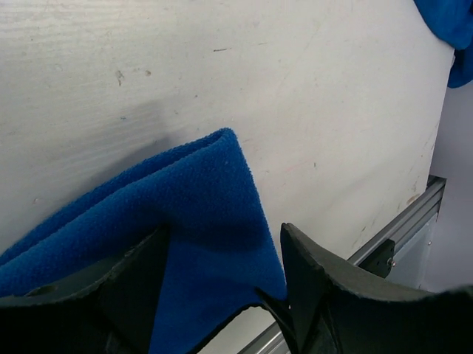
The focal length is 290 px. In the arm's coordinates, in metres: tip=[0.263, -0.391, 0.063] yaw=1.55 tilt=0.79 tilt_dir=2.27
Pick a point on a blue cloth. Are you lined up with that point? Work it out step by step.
Blue cloth: at (196, 188)
Going straight down, the gripper lands at: (224, 226)
Error right in the image ≈ -0.014 m
Error up in the image ≈ 0.024 m
Image right, in the arm's axes = (cos(yaw), sin(yaw)) = (cos(1.55), sin(1.55)) = (0.021, 1.000)
Image up, in the arm's axes = (-sin(yaw), cos(yaw)) = (-1.000, 0.021)
Move = error right × image right + error up × image up = -0.014 × (0.021, 1.000) + 0.024 × (-1.000, 0.021) = (-0.024, -0.013) m
Goal = tip + move = (0.263, -0.391) + (-0.024, -0.013) = (0.239, -0.404) m
Distance to move = √((-0.024)² + (-0.013)²) = 0.027 m
Lined up (within 0.02 m)? 0.027 ≥ 0.02, so no
